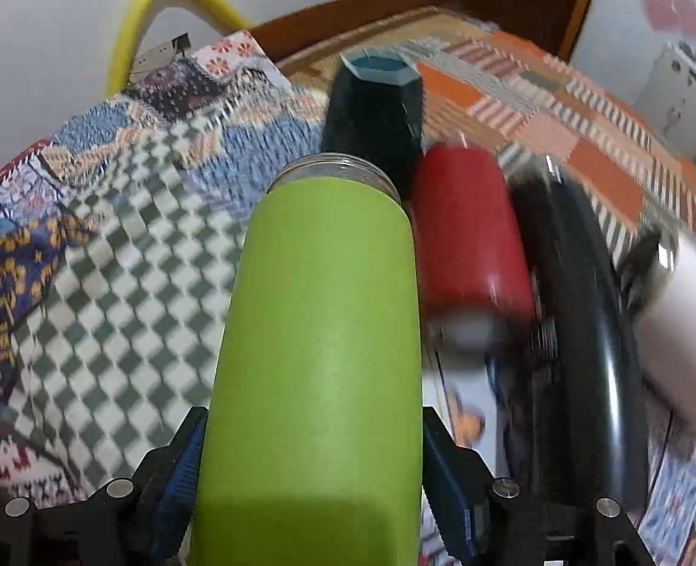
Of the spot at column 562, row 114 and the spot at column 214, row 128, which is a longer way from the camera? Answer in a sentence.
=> The more distant is the spot at column 562, row 114.
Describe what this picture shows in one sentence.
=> A gripper holds a bright green cylindrical container above a patterned patchwork cloth, with several other objects lying or standing nearby.
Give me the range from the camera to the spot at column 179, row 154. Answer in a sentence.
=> I'd estimate 9.8 in.
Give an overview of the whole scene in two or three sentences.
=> The view looks past two dark gripper fingers on either side of a lime-green cylinder with a metallic rim at its far end. Beyond it are a dark container, a red cylinder, a long glossy black object and a whitish item, partly blurred. They are on a patchwork fabric with checks, stripes and floral prints, and a pale wall is visible behind.
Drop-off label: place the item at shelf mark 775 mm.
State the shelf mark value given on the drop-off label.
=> 775 mm
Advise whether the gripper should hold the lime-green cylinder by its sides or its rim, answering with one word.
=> Sides
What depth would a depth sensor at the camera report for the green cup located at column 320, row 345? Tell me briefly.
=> Estimated at 3.4 in.
